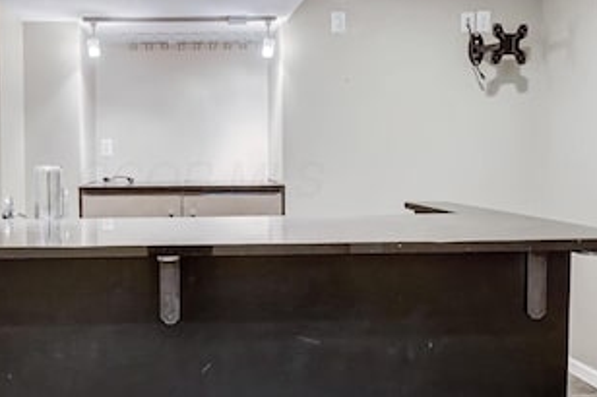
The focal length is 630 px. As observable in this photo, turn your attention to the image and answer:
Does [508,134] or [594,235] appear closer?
[594,235]

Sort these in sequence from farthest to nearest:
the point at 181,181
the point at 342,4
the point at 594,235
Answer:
1. the point at 181,181
2. the point at 342,4
3. the point at 594,235

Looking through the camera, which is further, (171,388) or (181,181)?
(181,181)

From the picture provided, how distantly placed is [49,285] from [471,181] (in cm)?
287

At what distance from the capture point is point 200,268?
171cm

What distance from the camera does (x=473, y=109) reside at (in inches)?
155

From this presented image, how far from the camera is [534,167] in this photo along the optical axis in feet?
13.2

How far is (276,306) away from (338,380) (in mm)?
273

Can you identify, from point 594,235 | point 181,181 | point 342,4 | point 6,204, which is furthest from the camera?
point 181,181

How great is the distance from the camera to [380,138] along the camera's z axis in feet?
12.8

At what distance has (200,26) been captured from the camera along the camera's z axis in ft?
14.2

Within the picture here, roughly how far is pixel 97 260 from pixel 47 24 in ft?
9.41

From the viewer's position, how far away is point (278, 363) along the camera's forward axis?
178 cm

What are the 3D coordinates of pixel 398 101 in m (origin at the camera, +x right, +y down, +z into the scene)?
(0.57, -0.58, 3.89)

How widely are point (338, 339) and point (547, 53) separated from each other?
2769 millimetres

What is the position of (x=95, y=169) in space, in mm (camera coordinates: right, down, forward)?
(-1588, -227, 4785)

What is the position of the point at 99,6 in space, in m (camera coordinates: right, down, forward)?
(-1.13, -1.09, 3.44)

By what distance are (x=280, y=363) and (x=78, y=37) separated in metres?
3.06

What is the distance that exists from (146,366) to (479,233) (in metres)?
0.95

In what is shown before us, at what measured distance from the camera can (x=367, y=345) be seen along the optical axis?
1.83 meters

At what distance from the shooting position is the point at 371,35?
12.7ft

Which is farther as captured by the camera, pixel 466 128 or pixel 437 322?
pixel 466 128

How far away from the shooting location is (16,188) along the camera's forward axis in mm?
3753
